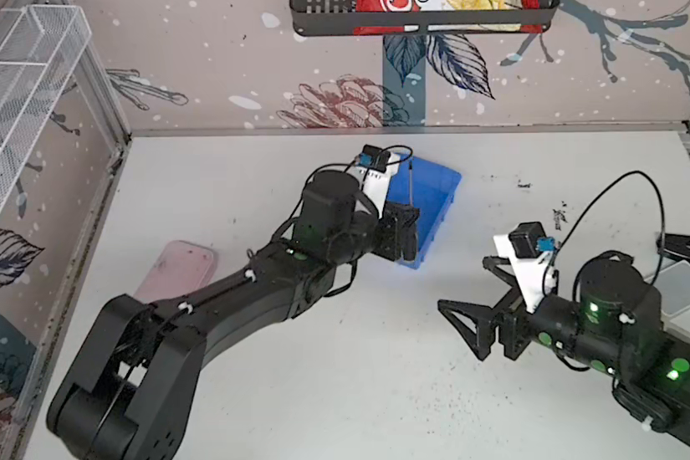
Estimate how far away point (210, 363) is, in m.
0.550
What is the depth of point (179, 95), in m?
1.214
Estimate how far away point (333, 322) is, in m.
0.966
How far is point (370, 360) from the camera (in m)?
0.920
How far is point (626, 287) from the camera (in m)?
0.566
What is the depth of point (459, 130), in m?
1.272
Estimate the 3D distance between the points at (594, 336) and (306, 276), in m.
0.301
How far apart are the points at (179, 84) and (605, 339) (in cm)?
93.3
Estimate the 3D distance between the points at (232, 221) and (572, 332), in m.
0.665
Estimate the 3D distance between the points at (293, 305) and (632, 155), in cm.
83.7
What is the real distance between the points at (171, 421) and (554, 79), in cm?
96.6
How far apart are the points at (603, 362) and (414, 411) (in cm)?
35.0
